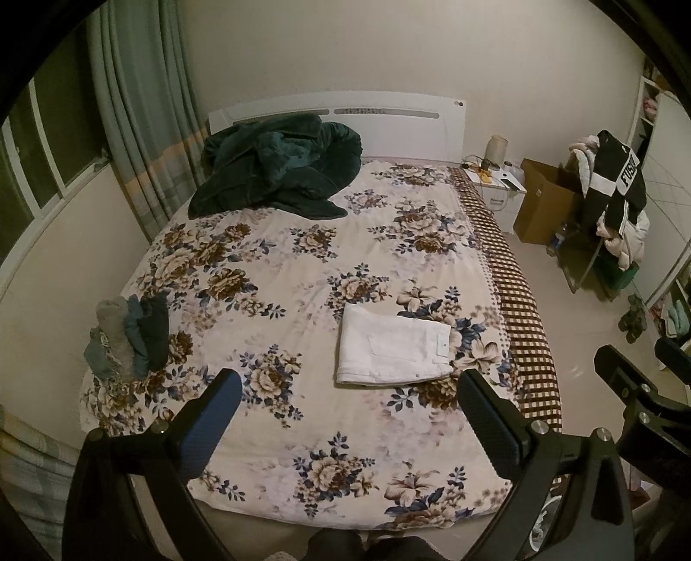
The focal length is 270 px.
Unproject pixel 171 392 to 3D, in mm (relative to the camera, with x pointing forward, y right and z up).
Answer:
(662, -561, -318)

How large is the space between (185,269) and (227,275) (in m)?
0.236

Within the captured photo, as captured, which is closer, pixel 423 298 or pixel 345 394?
pixel 345 394

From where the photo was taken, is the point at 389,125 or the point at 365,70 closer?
the point at 365,70

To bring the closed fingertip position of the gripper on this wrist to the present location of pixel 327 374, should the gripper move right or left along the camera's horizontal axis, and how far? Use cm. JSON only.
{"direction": "left", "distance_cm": 5.6}

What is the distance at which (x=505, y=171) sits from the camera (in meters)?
1.636

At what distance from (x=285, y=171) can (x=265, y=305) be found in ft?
2.214

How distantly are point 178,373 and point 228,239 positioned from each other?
641mm

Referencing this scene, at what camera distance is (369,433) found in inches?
24.30

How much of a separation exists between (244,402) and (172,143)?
1692 millimetres

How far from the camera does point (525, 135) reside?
1446 millimetres

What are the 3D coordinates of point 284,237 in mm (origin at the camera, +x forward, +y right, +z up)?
(1093, -269, 240)

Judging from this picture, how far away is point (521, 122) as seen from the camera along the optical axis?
1.371 meters

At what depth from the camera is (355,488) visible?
54.1 centimetres

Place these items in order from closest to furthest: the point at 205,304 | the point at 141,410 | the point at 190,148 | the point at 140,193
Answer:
the point at 141,410
the point at 205,304
the point at 140,193
the point at 190,148

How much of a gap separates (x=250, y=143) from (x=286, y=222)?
0.579 m

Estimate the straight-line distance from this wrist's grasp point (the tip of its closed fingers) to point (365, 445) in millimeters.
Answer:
595

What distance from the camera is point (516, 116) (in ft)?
4.406

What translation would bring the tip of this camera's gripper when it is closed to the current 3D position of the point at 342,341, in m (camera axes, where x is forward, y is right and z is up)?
(0.612, -0.015, -0.104)

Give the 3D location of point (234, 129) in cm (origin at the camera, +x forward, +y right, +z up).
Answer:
(147.9, -79.6, 115.4)

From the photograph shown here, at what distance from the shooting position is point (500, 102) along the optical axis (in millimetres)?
1292

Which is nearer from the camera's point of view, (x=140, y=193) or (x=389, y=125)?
(x=140, y=193)

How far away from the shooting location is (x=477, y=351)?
0.724 m

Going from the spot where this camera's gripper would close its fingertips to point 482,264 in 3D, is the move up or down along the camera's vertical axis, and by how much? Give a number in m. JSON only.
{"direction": "up", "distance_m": 0.150}

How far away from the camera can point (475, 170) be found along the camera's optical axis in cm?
159.9

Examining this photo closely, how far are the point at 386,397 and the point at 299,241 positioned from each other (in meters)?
0.712

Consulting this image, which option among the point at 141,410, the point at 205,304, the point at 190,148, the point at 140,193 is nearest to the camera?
the point at 141,410
